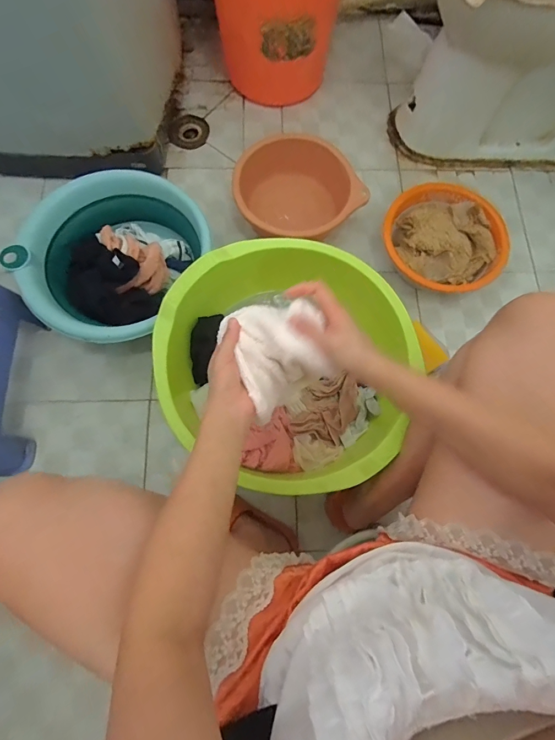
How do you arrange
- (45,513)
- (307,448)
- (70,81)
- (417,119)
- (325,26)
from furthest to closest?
1. (417,119)
2. (325,26)
3. (70,81)
4. (307,448)
5. (45,513)

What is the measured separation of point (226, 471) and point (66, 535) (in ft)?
0.54

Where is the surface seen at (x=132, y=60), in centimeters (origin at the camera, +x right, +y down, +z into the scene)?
(-29.8, -63.7, 73.4)

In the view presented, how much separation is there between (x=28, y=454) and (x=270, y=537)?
0.50 meters

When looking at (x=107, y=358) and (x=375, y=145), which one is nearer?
(x=107, y=358)

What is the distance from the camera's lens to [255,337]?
0.45 metres

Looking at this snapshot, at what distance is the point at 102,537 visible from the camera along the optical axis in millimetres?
361

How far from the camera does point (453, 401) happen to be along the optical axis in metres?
0.37

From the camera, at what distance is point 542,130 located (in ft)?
2.76

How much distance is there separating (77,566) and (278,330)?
31.6 centimetres

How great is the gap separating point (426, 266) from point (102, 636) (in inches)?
32.38

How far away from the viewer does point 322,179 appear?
842mm

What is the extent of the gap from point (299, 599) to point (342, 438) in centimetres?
32.1

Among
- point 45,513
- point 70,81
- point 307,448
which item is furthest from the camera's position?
point 70,81

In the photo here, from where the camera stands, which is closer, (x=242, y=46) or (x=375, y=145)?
(x=242, y=46)

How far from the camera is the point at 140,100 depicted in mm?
766

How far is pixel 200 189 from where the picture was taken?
88.4 cm

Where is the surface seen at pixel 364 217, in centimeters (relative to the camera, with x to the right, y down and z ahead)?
(21.3, -37.3, 87.7)

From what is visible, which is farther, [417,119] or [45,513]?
[417,119]

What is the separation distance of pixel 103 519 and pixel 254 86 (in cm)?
103.4

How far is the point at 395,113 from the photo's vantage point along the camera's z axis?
92.3 cm

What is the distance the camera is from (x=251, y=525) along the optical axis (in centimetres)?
62.3

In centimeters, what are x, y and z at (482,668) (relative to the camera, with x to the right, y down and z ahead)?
(11.6, 17.0, 20.3)
